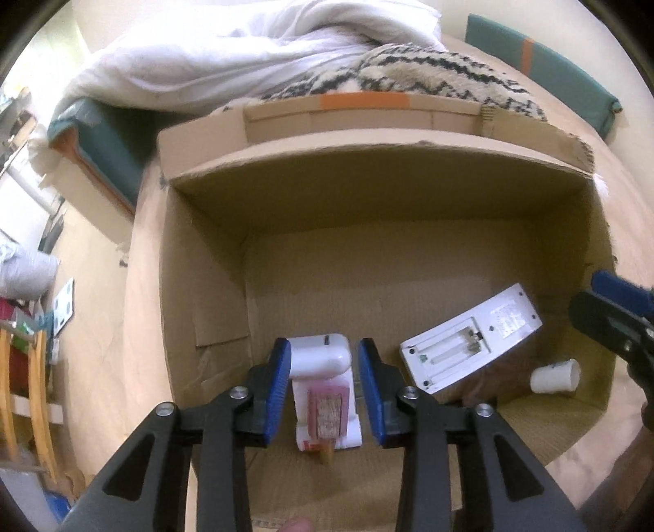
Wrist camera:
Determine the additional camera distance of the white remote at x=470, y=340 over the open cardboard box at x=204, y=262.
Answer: approximately 0.026 m
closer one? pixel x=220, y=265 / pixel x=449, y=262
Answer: pixel x=220, y=265
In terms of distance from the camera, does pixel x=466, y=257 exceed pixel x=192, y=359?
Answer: yes
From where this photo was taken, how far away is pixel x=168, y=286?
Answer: approximately 0.098 m
